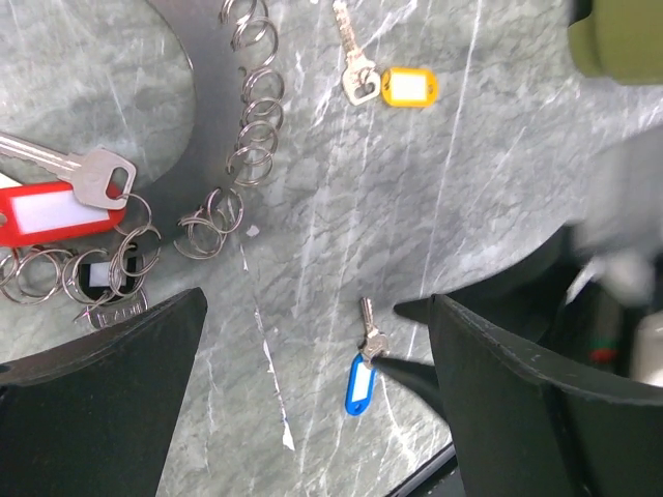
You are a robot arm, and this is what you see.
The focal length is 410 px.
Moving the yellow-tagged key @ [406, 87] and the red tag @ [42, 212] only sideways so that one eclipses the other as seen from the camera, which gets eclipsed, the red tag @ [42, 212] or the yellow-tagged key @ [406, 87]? the yellow-tagged key
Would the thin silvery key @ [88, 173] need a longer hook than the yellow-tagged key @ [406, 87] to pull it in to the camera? no
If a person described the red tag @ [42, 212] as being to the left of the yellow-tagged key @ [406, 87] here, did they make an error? no
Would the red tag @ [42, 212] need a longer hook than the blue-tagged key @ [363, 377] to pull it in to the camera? no
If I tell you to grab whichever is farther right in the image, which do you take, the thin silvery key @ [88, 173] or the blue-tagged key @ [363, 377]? the blue-tagged key
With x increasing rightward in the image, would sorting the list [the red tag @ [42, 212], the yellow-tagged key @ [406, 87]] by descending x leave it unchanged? no
